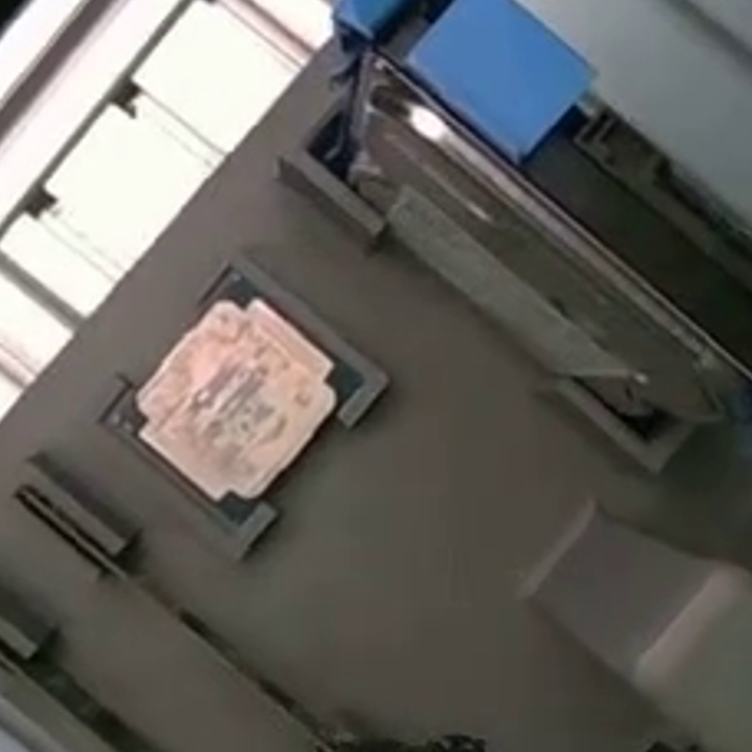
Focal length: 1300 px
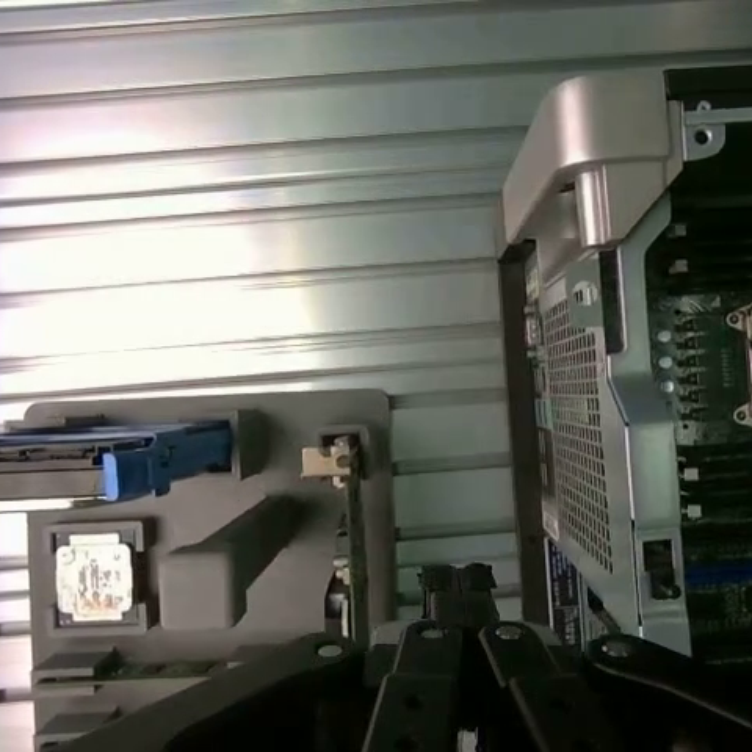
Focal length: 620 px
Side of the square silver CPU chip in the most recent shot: left.
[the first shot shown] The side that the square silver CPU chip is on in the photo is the left.
